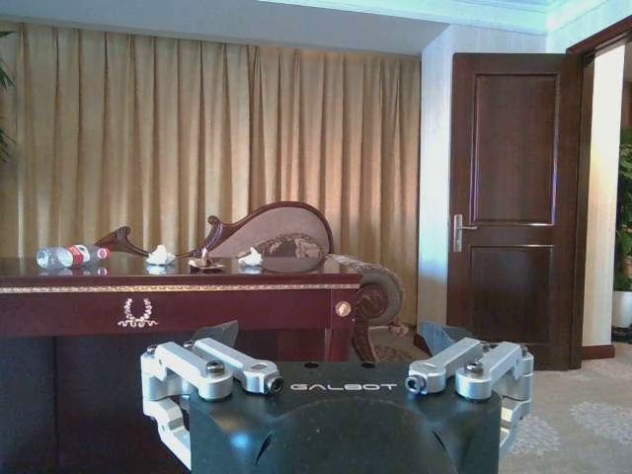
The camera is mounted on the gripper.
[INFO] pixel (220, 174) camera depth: 310 centimeters.
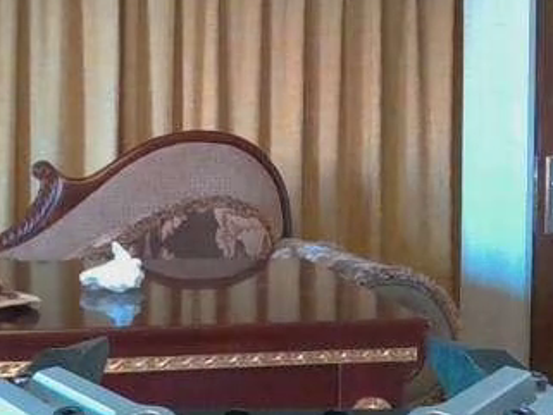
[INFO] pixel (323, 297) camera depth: 77 centimeters.
